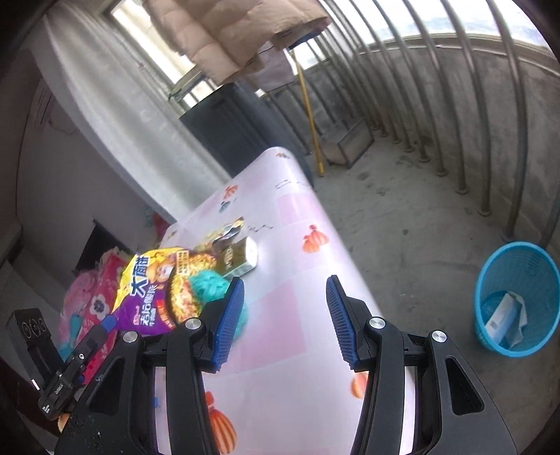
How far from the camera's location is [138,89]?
0.663m

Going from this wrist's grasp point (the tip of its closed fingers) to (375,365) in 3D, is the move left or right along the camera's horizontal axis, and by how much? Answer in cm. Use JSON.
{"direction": "right", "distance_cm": 2.8}

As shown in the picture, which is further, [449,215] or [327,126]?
[327,126]

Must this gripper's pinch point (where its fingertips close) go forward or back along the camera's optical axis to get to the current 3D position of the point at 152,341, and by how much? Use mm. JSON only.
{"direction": "back", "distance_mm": 62}

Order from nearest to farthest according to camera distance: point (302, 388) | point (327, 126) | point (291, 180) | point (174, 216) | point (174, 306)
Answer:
point (302, 388), point (174, 306), point (291, 180), point (174, 216), point (327, 126)

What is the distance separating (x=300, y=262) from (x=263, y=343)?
0.115 metres

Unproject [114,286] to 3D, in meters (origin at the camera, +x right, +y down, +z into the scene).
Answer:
(-1.755, 0.570, 1.615)

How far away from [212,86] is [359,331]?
163.2 centimetres

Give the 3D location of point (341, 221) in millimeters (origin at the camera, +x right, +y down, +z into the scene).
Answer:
(237, -41, 916)

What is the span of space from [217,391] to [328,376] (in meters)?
0.154

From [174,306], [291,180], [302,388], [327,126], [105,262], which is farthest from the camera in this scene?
[105,262]

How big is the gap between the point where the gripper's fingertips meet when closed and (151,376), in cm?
9.3

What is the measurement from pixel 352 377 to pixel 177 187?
3.450 ft

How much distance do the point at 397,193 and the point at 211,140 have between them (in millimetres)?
908

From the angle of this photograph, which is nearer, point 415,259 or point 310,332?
point 310,332

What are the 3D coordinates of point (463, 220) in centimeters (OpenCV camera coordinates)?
(61.4, -3.6, 55.7)

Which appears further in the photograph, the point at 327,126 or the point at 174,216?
the point at 327,126

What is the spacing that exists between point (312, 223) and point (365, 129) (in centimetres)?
112.4

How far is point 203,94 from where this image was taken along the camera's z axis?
4.108 ft

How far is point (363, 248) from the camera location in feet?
2.494

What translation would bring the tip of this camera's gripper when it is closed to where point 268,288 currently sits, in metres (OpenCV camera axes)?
(-0.026, 0.041, 0.154)

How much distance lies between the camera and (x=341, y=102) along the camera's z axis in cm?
138.2

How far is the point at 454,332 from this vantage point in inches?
15.42

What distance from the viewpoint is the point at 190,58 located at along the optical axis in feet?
1.825

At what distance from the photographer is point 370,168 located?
103.5 centimetres

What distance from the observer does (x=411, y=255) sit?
2.045 feet

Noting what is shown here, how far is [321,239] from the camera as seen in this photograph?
0.291 m
